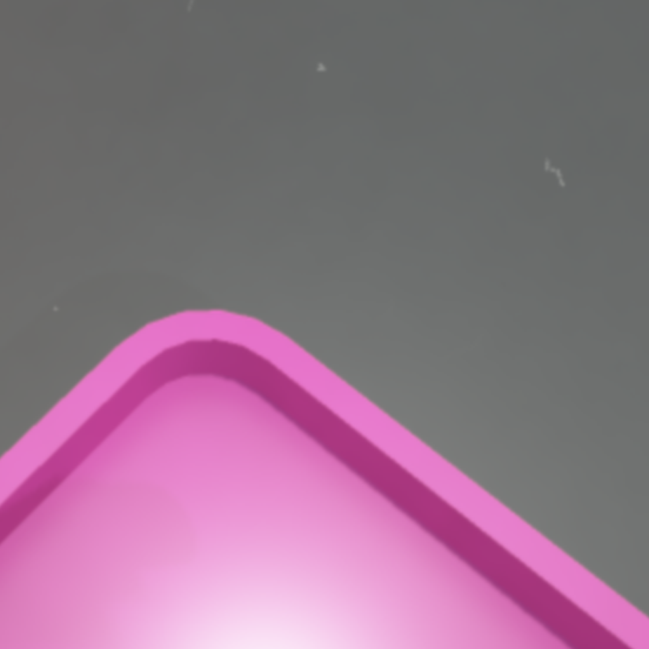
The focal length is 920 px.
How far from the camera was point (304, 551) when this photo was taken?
15.5cm

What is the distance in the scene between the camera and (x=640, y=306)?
189mm

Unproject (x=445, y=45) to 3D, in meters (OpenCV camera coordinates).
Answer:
(0.028, -0.064, 0.216)

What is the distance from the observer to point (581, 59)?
21.8cm

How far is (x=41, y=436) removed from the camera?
0.143 metres

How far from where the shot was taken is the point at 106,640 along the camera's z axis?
145mm

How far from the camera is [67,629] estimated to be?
14.5 centimetres

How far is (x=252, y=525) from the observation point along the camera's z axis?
0.512ft

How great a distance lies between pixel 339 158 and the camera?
0.648 ft

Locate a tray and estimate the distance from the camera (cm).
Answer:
[320, 567], 15.4 cm

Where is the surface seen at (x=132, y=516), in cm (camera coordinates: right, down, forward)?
(-3.2, 3.2, 15.4)
